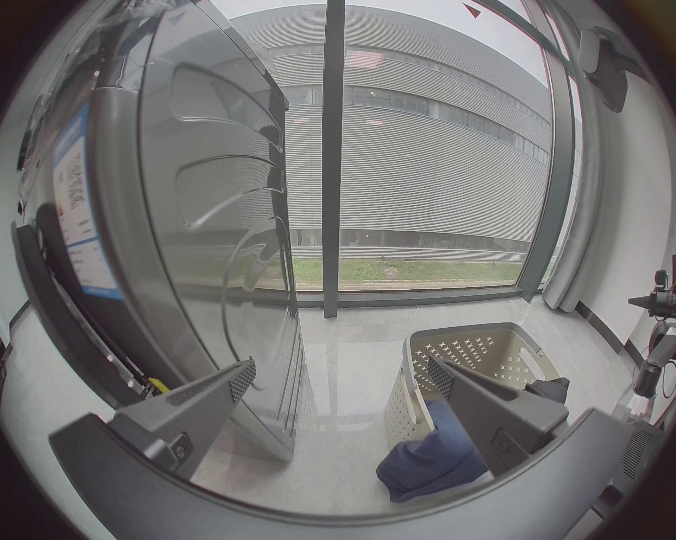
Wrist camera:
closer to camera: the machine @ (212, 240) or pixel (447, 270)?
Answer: That's the machine @ (212, 240).
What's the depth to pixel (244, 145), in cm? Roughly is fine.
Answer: Somewhere near 18cm.
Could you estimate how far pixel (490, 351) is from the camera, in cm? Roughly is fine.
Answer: Approximately 42cm.
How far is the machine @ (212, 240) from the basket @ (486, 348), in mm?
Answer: 668mm or so.
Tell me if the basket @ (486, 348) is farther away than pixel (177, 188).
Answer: yep
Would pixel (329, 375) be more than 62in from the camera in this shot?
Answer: nope
